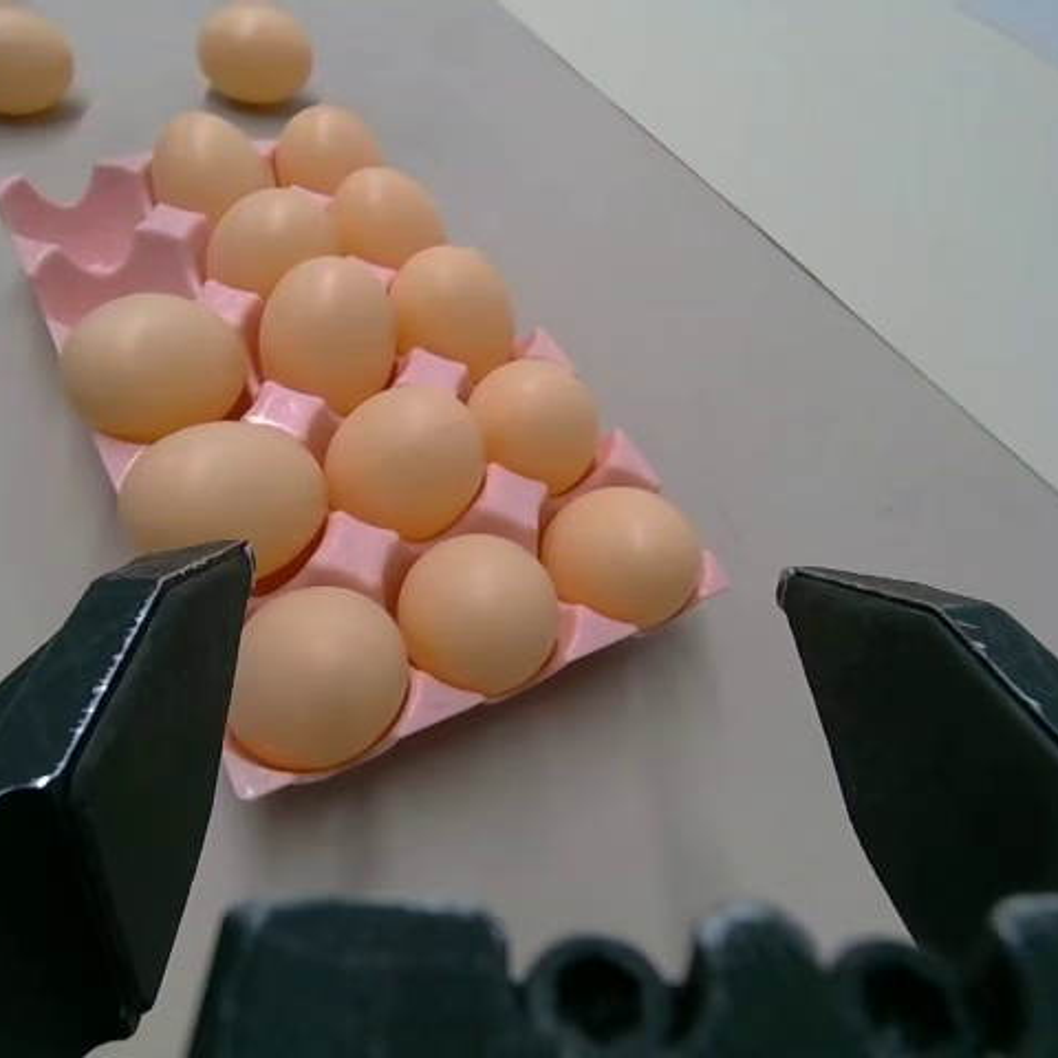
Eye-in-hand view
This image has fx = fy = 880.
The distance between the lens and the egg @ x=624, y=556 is 0.221 m.
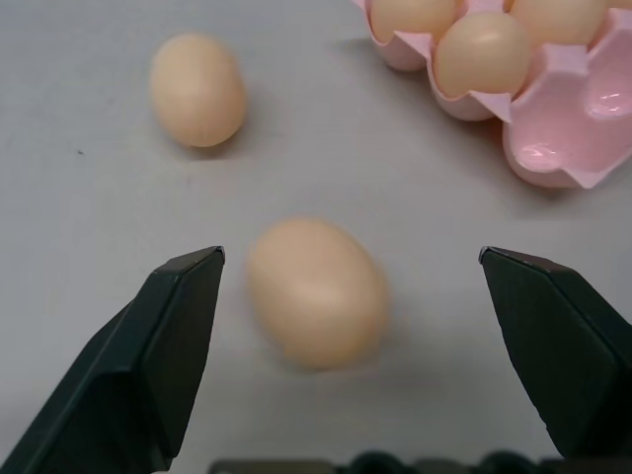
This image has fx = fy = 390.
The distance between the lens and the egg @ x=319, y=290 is 0.102 m.
